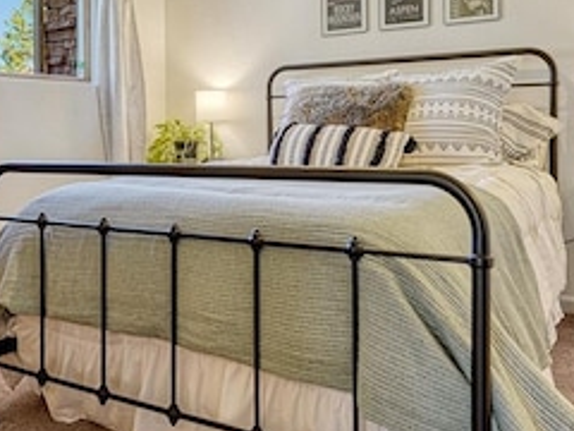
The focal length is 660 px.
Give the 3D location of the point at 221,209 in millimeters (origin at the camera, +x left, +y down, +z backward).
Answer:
(182, -26, -1743)

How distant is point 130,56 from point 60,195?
1.97 meters

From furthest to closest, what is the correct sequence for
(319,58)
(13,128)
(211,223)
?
(319,58) → (13,128) → (211,223)

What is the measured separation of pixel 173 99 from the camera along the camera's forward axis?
172 inches

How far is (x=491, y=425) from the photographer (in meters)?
1.38

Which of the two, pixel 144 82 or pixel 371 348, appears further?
pixel 144 82

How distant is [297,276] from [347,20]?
2.52 metres

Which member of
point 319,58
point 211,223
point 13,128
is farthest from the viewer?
point 319,58

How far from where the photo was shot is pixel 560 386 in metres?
2.57

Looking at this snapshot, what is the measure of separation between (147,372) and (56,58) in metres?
2.34

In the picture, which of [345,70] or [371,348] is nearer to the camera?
[371,348]

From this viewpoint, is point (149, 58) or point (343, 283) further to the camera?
point (149, 58)

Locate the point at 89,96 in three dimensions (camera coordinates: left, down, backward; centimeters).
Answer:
(118, -71, -373)

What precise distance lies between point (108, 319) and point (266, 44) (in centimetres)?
253

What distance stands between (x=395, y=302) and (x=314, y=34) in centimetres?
270

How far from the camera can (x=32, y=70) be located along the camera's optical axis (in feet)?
11.3

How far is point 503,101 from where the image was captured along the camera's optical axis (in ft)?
10.3

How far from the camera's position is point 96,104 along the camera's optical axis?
3.77 metres

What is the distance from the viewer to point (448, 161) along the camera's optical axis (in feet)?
9.50

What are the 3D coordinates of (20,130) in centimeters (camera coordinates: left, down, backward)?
(140, -45, -329)

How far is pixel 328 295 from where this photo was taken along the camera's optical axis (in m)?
1.57

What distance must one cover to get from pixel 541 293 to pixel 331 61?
1983mm

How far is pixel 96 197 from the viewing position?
1.98 meters
